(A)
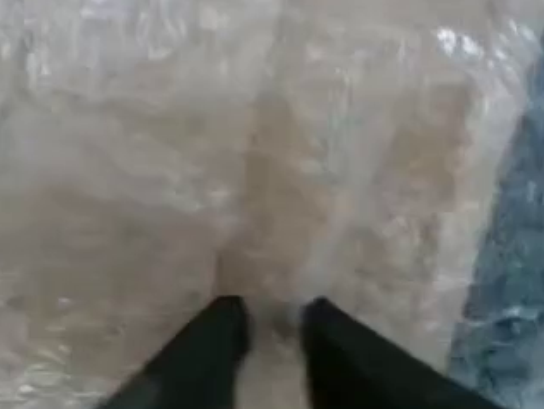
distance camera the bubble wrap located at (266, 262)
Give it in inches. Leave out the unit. 4.4
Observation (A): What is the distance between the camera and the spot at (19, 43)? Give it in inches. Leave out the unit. 3.7
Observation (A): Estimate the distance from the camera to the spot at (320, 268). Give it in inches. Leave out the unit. 4.5
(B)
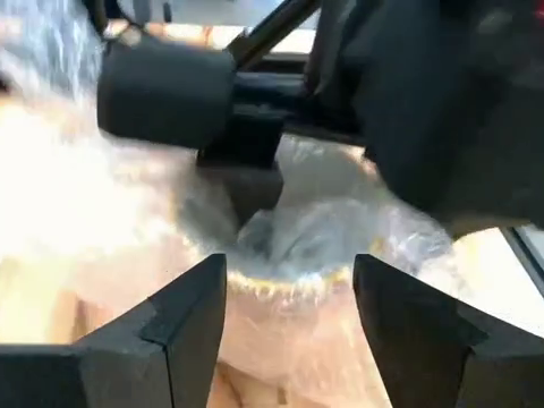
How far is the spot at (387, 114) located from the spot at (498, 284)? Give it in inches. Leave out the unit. 9.1
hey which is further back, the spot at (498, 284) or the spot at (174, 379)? spot at (498, 284)
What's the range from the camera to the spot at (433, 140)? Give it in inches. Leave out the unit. 3.3
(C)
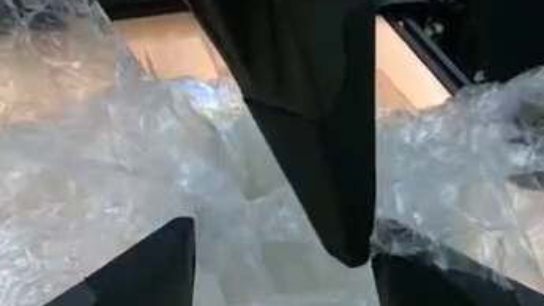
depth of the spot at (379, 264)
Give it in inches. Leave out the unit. 4.1
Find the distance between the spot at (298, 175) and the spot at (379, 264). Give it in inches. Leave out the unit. 1.0
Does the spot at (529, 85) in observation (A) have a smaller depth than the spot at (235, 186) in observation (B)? Yes.
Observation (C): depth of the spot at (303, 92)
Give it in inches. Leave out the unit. 3.6
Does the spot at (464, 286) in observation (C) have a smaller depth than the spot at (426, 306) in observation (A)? Yes.
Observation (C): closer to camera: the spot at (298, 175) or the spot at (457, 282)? spot at (457, 282)
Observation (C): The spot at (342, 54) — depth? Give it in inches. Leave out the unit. 3.6
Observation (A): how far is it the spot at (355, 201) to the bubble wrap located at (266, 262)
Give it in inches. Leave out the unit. 0.9
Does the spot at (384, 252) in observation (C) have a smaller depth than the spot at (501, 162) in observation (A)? Yes.
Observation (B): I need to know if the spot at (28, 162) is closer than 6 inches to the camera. No.
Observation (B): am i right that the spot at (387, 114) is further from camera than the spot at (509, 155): Yes.
